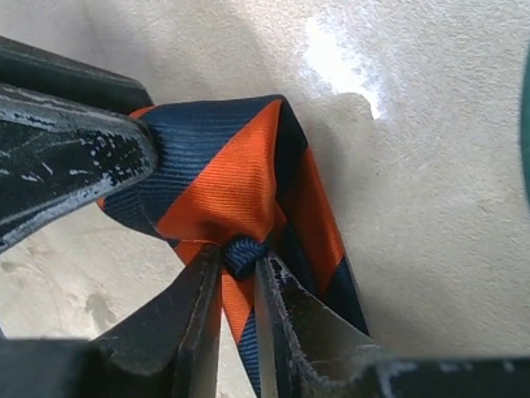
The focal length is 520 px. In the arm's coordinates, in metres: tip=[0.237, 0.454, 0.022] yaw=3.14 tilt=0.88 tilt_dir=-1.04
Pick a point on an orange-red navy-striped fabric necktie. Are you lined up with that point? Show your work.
Orange-red navy-striped fabric necktie: at (235, 184)
Where the gripper would land if it went straight down: (254, 247)
Offset right in the picture ≈ 0.009 m (as if seen from straight overhead; perspective puts the point's pixel left of the landing spot)
Offset up in the picture ≈ 0.023 m
Picture right, in the arm's axes = (cos(yaw), sin(yaw)) = (cos(3.14), sin(3.14)) = (-1.000, 0.002)
Picture up, in the arm's axes = (-sin(yaw), cos(yaw)) = (-0.002, -1.000)
Move = offset right × picture right + offset up × picture up = 0.009 × (-1.000, 0.002) + 0.023 × (-0.002, -1.000) = (-0.009, -0.023) m
Target = tip + move = (0.237, 0.454) + (-0.009, -0.023) = (0.228, 0.431) m
Length of the move = √((-0.009)² + (-0.023)²) = 0.025 m
Lined up (within 0.02 m)? 0.025 ≥ 0.02, so no
